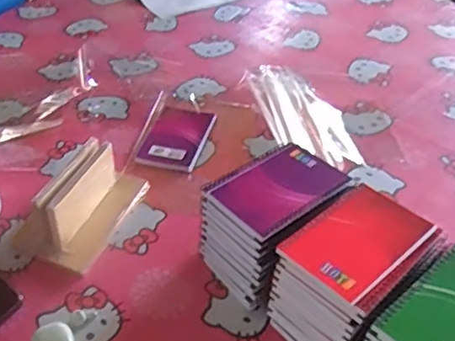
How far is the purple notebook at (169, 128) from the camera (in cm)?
83.3
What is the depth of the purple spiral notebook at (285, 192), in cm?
58.6
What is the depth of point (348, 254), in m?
0.511
